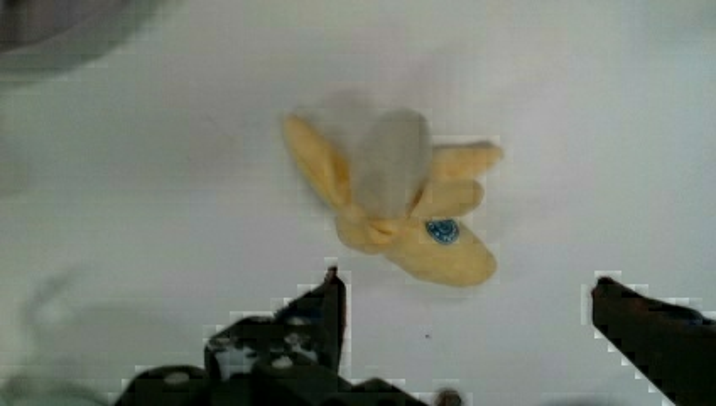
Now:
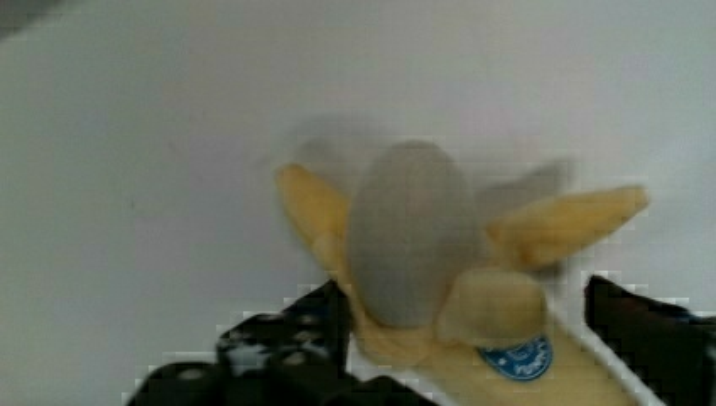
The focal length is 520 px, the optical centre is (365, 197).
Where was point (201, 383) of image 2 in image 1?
on the gripper
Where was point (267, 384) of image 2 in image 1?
on the gripper
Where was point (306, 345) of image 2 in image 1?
on the gripper
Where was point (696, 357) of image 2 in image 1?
on the gripper
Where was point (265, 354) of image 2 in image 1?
on the gripper
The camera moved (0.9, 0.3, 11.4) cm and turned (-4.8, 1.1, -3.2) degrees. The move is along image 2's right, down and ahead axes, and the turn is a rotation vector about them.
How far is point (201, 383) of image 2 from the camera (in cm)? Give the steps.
In image 1: it moves with the camera, so can't triangulate
Estimated depth ≈ 9.4 cm
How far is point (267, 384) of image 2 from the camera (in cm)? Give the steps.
In image 1: it moves with the camera, so can't triangulate
Estimated depth ≈ 10.1 cm
